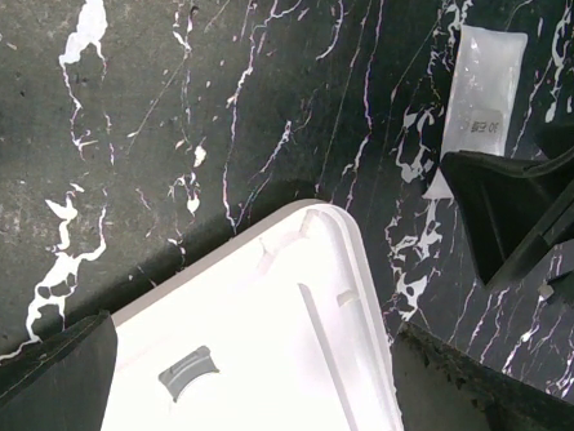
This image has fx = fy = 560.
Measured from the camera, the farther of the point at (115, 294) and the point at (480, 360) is the point at (480, 360).
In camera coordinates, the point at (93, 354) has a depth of five inches.
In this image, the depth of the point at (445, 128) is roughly thirteen inches.
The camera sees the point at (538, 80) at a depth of fourteen inches.
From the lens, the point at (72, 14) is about eight inches away.
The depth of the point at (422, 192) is thirteen inches.
